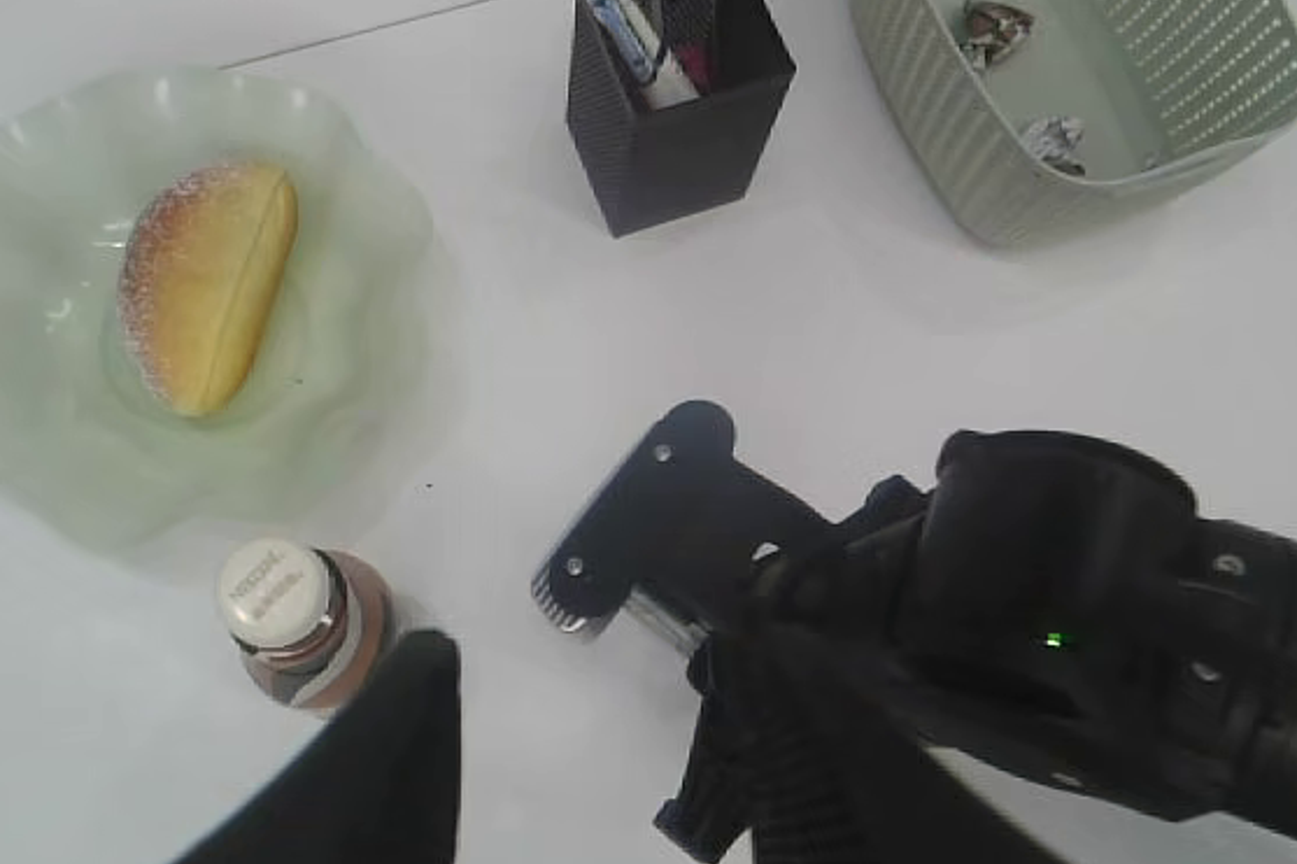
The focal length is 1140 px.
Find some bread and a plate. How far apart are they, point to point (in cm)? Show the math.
Bread: at (213, 243), depth ≈ 48.2 cm
Plate: at (36, 406), depth ≈ 49.4 cm
Difference across the image ≈ 10.5 cm
Depth difference = 49.4 - 48.2 = 1.2 cm
Straight-line distance = √(difference across the image² + depth difference²) = √(10.5² + 1.2²) = 10.6 cm
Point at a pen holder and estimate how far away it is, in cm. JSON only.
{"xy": [662, 166], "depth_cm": 50.5}
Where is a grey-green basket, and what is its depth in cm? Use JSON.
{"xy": [1170, 45], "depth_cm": 57.7}
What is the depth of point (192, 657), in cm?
48.8
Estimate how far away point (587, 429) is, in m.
0.531
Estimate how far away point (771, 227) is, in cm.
57.0
